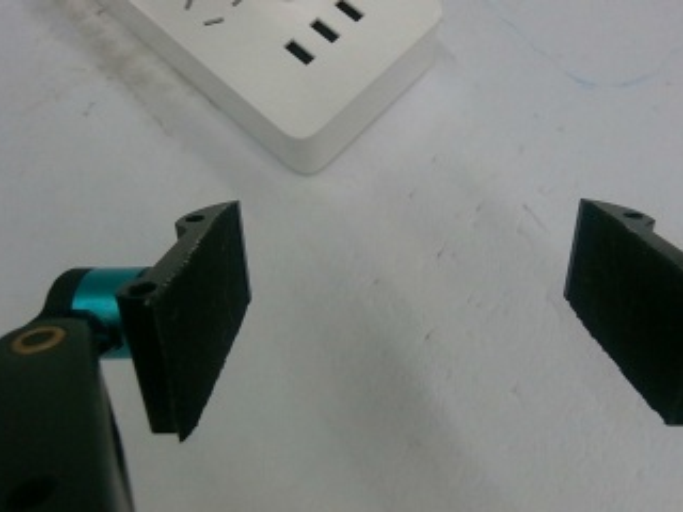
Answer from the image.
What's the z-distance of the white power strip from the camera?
17.3 cm
